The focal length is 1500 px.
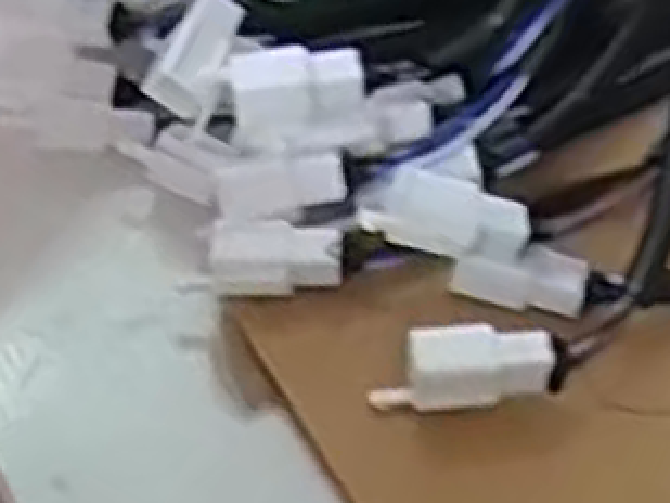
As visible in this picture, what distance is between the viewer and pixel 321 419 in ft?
1.115

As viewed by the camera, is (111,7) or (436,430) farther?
(111,7)

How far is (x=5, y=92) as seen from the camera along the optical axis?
0.391 m

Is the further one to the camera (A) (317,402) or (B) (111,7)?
(B) (111,7)

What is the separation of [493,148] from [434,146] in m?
0.016

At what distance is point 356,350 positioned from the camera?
34.9 cm

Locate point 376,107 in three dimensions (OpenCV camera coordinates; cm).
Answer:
(1.0, -3.5, 36.3)

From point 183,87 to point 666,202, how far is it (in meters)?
0.117

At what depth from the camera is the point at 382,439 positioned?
13.21 inches

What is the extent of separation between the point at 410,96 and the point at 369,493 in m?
0.099

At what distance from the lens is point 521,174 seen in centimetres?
37.1

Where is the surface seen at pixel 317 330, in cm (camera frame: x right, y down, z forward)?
(-0.4, 1.8, 35.2)

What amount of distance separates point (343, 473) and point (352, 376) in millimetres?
25

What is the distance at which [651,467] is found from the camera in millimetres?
334

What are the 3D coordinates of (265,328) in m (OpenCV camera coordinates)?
(-0.016, 0.018, 0.352)

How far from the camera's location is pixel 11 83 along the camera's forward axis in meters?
0.392

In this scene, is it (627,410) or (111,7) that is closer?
(627,410)

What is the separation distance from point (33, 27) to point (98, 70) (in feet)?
0.069

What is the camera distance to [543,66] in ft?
1.250

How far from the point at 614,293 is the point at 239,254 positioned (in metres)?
0.087

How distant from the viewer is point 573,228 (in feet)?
1.167
